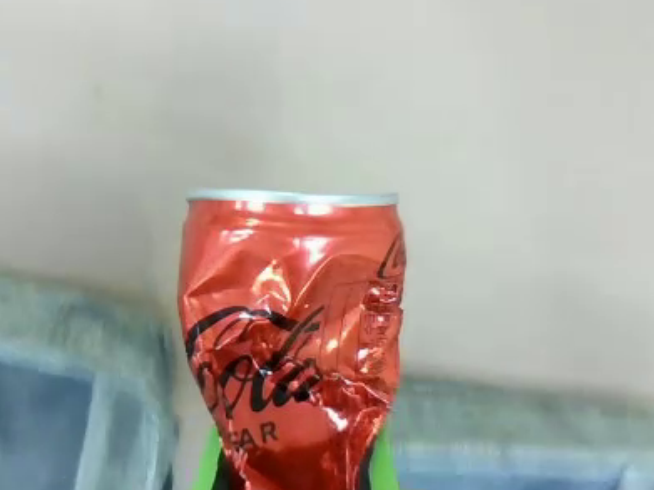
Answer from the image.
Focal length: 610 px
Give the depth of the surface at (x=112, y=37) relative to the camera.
Approx. 10.5 inches
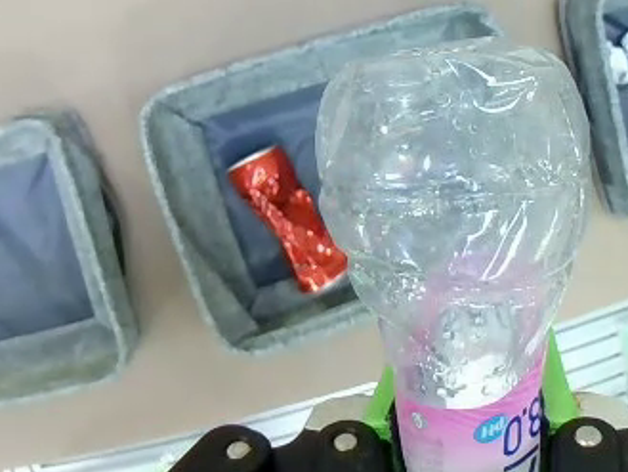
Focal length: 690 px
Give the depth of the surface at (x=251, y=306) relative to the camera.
Approx. 24.0 inches
